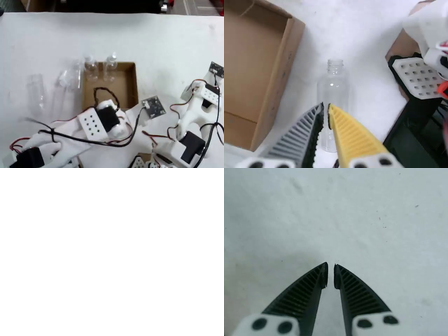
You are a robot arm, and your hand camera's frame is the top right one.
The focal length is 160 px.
### Give the depth of the bottle at pixel <334, 87> relative to the camera.
I'd say 21.7 cm.

### Work out how far the spot at pixel <308, 74> is from the camera's viewpoint.
Its depth is about 21.8 cm.

### How far from the camera would you say the spot at pixel <353, 68> is?
The depth is 21.4 cm.

